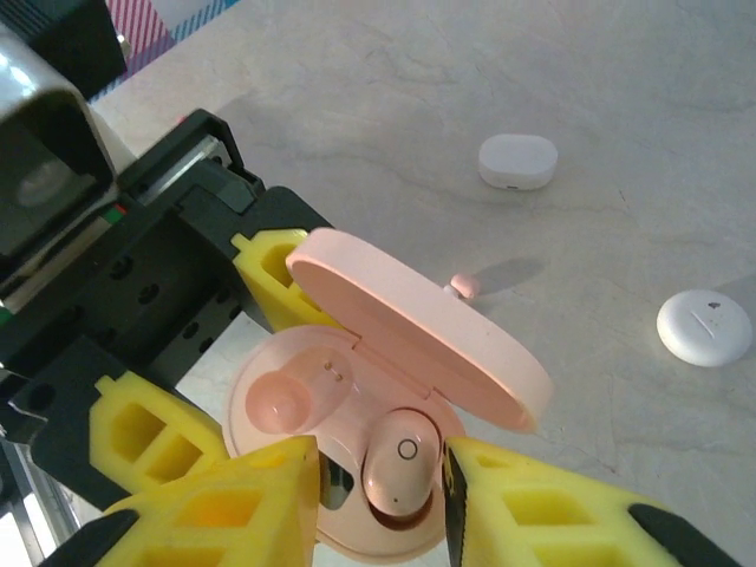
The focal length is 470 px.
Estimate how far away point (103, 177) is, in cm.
9.3
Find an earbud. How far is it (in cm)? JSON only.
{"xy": [403, 454], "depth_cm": 9.6}
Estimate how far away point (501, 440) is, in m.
0.290
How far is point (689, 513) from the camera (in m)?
0.254
